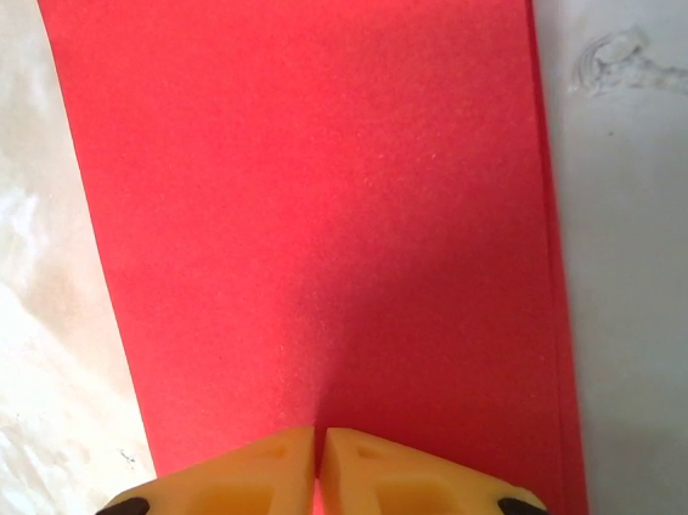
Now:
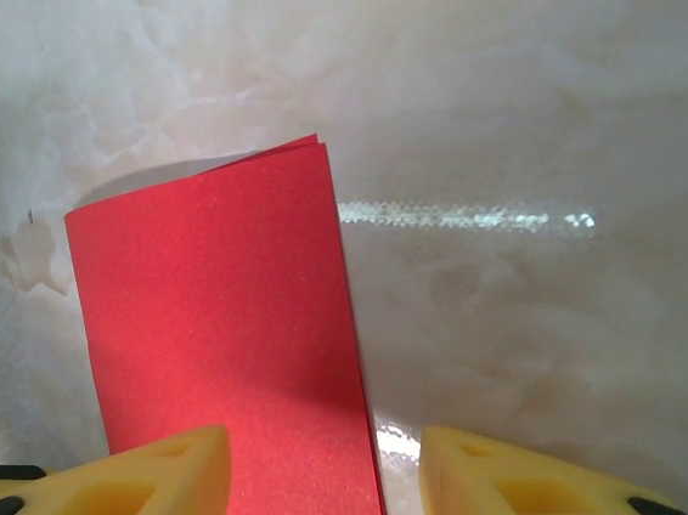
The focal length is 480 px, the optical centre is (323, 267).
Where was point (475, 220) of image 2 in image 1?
out of view
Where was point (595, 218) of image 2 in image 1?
out of view
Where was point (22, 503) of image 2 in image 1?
on the gripper
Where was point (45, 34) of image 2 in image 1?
out of view
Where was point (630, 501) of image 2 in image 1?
on the gripper
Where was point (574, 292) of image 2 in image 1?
out of view
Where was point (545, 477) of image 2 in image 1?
on the gripper
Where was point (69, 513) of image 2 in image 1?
on the gripper
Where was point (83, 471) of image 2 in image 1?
on the gripper
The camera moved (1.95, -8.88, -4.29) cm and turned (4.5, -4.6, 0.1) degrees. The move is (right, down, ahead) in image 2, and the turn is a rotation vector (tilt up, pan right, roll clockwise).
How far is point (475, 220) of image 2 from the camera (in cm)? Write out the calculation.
Same point in image 1: out of view, so can't triangulate
Estimated depth ≈ 8.2 cm
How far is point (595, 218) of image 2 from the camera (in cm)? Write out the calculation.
Same point in image 1: out of view, so can't triangulate
Estimated depth ≈ 7.2 cm
